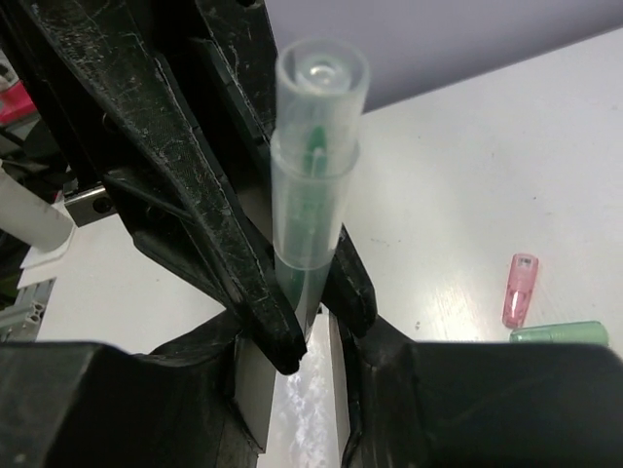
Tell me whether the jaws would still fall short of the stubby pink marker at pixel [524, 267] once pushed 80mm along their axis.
Yes
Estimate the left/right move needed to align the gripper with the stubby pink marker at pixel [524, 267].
Should be 230mm to the right.
